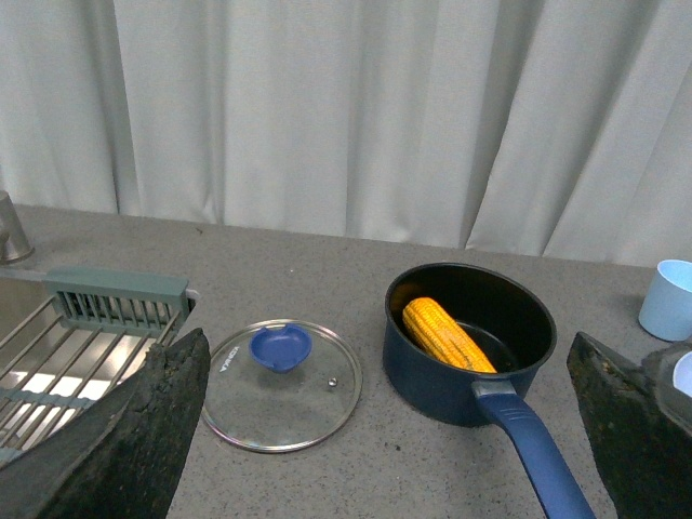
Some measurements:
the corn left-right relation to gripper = right
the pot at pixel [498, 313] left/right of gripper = right
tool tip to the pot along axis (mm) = 331
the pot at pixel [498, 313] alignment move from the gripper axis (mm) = 170 to the right; 233 down
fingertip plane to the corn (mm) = 265
